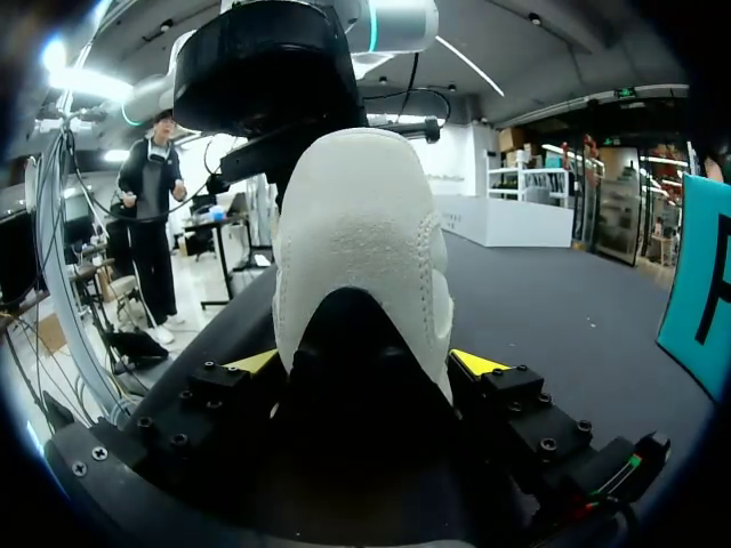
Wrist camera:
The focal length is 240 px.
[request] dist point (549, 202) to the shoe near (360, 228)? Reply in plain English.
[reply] The distance is about 386.8 cm.
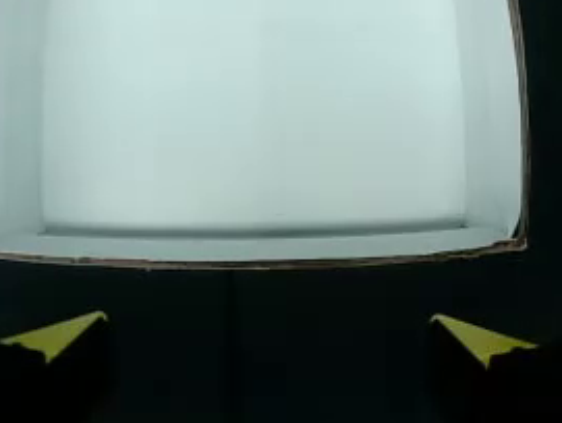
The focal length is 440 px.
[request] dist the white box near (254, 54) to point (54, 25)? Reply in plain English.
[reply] The distance is about 18.7 cm.
